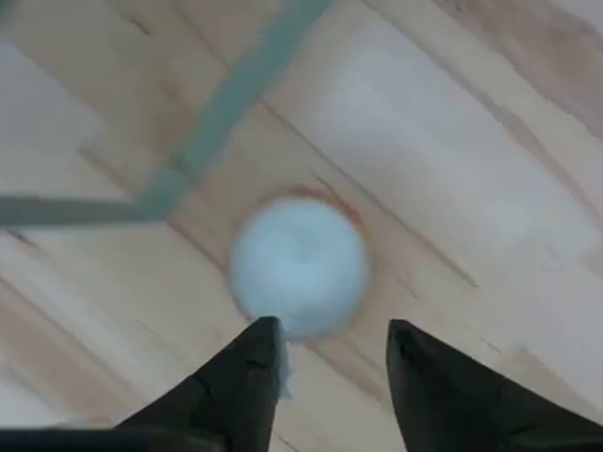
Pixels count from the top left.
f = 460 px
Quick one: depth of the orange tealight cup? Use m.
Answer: Approx. 0.182 meters.
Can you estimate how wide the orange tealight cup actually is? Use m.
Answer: Approx. 0.057 meters.
